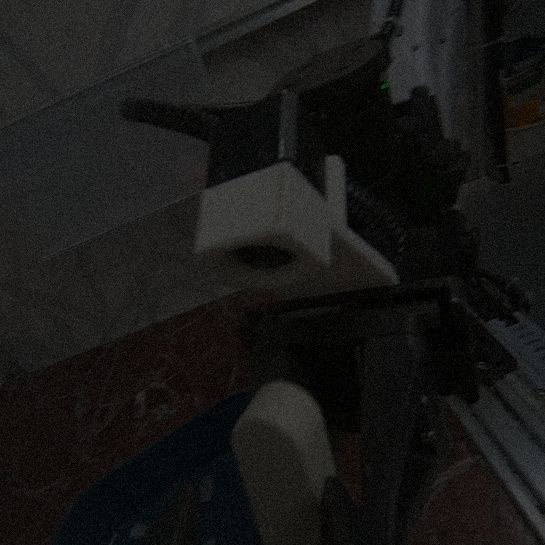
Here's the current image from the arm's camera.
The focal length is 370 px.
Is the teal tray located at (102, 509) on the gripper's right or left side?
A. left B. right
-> A
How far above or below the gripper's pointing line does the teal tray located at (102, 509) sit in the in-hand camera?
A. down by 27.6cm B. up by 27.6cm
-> A
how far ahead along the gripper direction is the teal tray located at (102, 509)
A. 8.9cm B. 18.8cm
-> B
